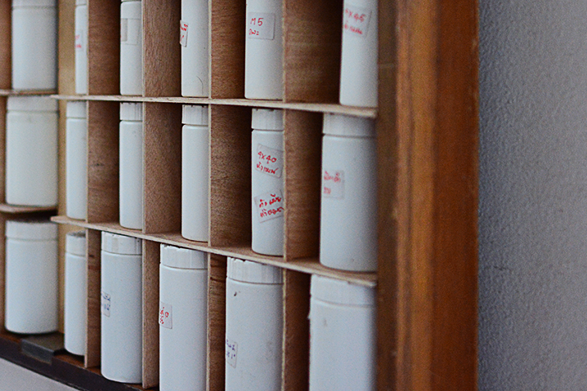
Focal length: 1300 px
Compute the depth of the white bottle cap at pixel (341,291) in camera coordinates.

Around 27.7 inches.

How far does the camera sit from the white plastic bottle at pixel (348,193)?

Roughly 28.1 inches from the viewpoint.

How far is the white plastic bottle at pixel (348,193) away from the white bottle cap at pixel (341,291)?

roughly 2.1 inches

